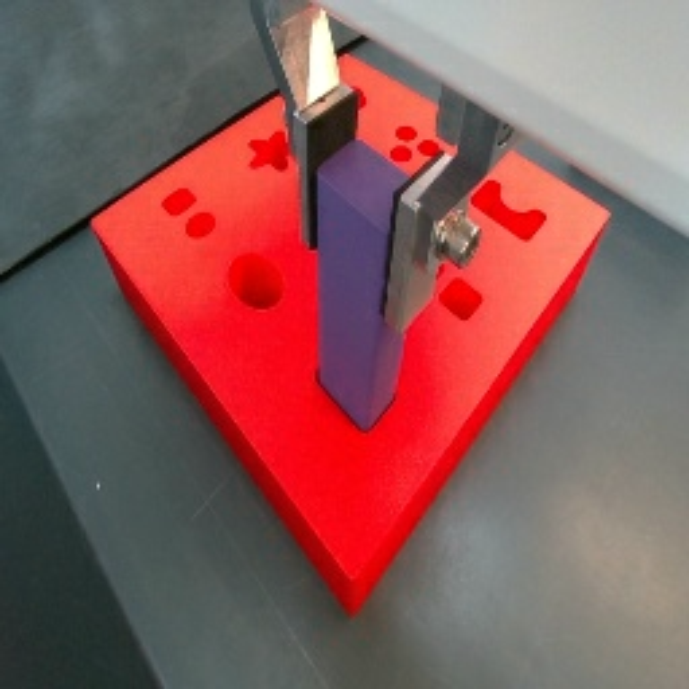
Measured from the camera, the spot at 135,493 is 23.0 cm away.
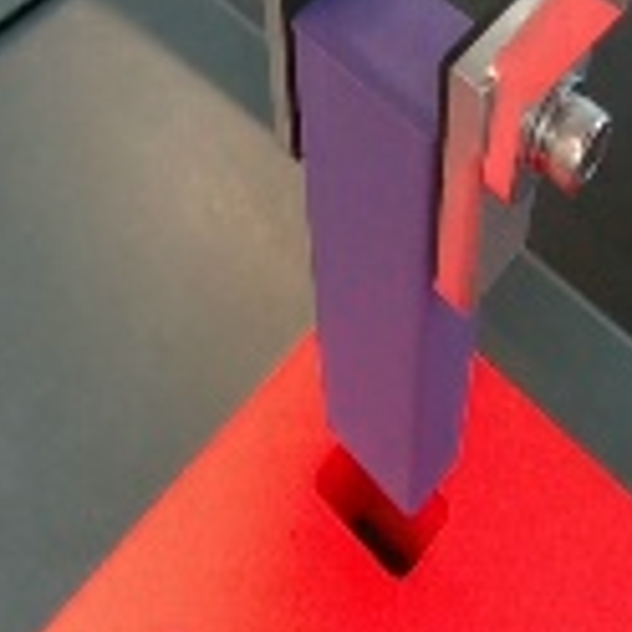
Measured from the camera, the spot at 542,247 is 32.5 cm away.
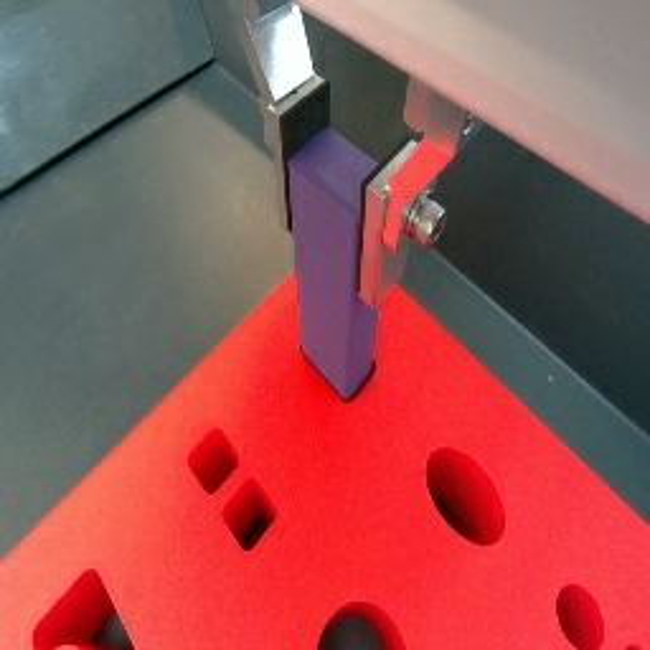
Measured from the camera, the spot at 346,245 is 12.9 cm away.
